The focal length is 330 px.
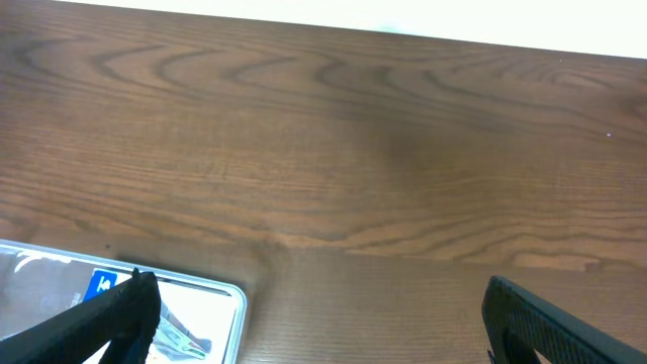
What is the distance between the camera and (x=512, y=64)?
52.0 cm

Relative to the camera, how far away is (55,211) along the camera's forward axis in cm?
42.2

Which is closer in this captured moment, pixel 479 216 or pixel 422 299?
pixel 422 299

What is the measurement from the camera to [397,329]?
0.403 meters

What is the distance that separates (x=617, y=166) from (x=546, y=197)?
128 millimetres

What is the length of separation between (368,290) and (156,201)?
0.982 feet

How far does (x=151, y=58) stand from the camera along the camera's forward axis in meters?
0.492

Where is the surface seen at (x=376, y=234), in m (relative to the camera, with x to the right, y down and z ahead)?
(0.074, 0.071, 0.434)

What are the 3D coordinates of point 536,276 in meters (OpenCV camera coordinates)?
(0.284, 0.126, 0.428)

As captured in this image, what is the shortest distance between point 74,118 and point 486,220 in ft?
1.944

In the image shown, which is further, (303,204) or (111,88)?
(111,88)

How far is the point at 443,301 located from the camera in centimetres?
41.4

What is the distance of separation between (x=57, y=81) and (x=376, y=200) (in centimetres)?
49.2

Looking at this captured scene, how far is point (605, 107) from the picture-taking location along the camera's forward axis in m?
0.505

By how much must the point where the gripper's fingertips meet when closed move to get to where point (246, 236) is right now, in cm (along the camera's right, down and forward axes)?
(-9.6, 3.7, 33.0)

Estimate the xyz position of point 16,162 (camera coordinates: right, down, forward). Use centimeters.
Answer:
(-40.9, -2.5, 43.7)

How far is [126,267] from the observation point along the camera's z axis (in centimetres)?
39.0

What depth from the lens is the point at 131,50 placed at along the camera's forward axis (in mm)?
494

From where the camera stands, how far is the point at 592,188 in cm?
46.7

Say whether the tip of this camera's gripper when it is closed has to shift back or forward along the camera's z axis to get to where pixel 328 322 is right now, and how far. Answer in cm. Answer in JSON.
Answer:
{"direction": "forward", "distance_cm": 30.6}

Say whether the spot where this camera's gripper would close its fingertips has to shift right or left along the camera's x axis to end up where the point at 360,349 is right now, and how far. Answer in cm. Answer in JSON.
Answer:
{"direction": "right", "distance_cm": 4.8}

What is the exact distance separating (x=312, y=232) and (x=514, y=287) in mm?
354

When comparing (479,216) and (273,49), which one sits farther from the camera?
(273,49)

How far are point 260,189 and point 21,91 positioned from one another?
375 millimetres

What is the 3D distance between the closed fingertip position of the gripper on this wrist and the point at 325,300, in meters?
0.333
